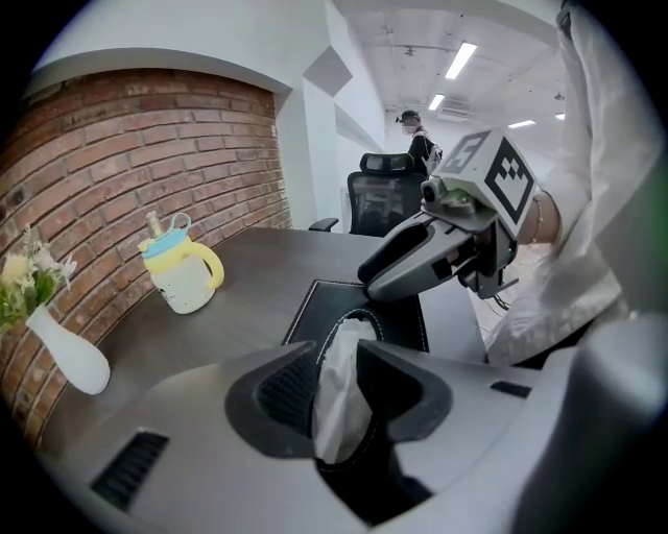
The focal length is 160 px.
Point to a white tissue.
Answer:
(340, 396)

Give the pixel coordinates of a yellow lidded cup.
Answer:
[184,275]

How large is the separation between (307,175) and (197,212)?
0.582 meters

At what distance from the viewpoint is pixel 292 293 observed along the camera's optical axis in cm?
31.1

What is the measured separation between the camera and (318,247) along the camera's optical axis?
466mm

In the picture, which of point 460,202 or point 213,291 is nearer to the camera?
point 460,202

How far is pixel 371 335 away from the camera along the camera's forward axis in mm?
129

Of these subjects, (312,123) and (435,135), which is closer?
(312,123)

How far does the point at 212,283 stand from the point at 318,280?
0.850 ft

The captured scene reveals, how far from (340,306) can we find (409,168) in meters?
1.121

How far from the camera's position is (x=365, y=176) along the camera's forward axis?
39.01 inches

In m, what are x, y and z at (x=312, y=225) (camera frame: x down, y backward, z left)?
(-0.183, -0.684, 0.097)

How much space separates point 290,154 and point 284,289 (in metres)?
0.811

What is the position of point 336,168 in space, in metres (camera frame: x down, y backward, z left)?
(-0.711, -1.027, -0.015)

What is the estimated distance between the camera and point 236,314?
0.268 m

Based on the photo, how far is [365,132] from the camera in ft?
6.123

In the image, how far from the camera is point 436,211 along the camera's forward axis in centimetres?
14.3

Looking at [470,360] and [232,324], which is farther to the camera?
[232,324]

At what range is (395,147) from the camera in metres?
3.833
